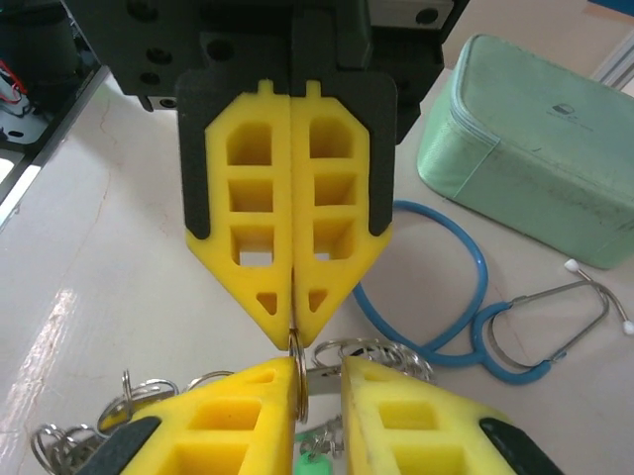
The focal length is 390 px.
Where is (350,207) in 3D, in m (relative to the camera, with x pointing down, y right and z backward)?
(-0.007, 0.009, -0.096)

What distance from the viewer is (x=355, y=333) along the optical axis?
297 millimetres

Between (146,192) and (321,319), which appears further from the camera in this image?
(146,192)

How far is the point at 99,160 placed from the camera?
0.331 m

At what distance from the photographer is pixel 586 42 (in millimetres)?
629

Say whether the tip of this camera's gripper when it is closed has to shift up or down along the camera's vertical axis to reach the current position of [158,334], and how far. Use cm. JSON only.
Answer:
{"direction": "down", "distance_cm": 3.2}

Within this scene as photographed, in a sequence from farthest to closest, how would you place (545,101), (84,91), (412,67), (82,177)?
(545,101)
(84,91)
(82,177)
(412,67)

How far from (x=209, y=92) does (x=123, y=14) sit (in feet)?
0.091

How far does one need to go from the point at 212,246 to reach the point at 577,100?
0.508 meters

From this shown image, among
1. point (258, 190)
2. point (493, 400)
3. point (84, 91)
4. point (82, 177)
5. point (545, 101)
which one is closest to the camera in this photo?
point (258, 190)

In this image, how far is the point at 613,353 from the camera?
0.352 meters

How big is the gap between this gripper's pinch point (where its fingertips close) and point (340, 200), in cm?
4.5

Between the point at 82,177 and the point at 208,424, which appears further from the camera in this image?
the point at 82,177

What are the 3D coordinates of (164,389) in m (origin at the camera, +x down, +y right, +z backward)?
(0.094, -0.093, -0.240)

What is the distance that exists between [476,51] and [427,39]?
15.65 inches

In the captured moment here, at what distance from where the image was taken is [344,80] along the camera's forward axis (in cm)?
9.3

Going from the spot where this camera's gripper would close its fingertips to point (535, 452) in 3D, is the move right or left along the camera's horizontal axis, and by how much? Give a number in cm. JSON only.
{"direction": "right", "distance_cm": 3.0}

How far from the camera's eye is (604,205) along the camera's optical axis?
36.2 centimetres

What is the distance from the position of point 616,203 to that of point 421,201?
17.6cm

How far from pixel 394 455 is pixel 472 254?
1.154ft

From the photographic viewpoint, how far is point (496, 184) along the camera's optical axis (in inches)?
15.11

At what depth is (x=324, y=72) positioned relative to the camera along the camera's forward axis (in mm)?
92

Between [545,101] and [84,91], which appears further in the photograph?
[545,101]

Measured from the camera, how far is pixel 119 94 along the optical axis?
0.384m

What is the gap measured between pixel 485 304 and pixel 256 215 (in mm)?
312

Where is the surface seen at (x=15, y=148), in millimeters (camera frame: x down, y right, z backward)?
(-73, -246, -316)

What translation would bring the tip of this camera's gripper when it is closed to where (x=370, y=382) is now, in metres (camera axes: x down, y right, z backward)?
(-0.005, 0.010, 0.018)
